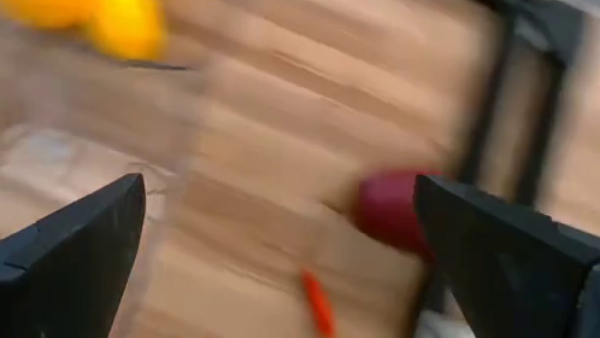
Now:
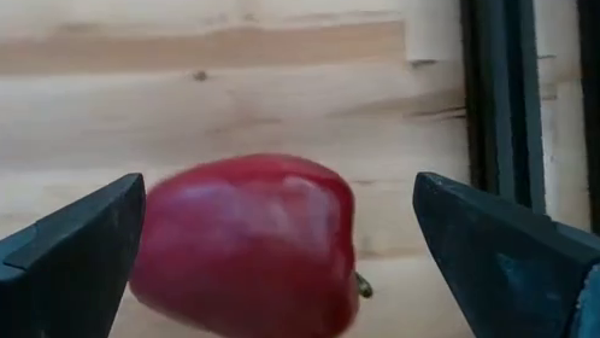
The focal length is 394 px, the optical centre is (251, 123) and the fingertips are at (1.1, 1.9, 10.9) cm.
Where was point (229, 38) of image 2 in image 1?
[353, 92]
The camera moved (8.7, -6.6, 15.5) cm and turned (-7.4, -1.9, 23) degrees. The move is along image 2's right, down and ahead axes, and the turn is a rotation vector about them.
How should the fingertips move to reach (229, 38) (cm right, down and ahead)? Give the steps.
In image 1: (353, 92)
Lens distortion: small
Corrected for the turn = (353, 92) rotated by (7.4, 1.9, -23) degrees = (338, -1)
Shift in x = 338 − 229 = 109 px
Pixels from centre = 338 − 251 = 87 px
Depth = (focal length × move right − pixels from centre × move ahead) / shift = (394 × 8.7 − 87 × 15.5) / 109 = (3427.8 − 1348.5) / 109 = 2079.3 / 109 = 19.1 cm
Right of the camera = (x − centre x) × depth / focal length = (229 − 251) × 19.1 / 394 = -1.1 cm
Down from the camera = (y − centre y) × depth / focal length = (38 − 123) × 19.1 / 394 = -4.1 cm
From the fingertips = (right, down, depth) − fingertips = (-1.1, -4.1, 19.1) − (1.1, 1.9, 10.9) = (-2.2, -6.0, 8.2) cm
Between the fingers? no
